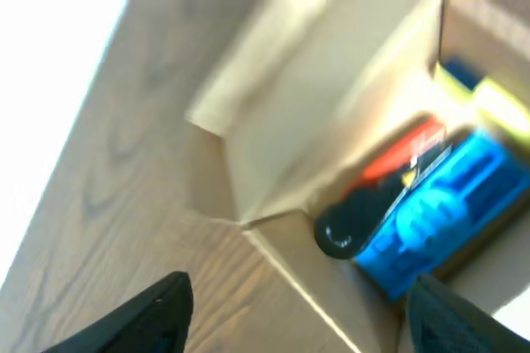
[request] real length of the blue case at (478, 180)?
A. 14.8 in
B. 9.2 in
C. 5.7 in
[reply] C
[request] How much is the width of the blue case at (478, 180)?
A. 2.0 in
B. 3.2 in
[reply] A
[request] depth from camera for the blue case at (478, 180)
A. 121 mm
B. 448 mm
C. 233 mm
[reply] C
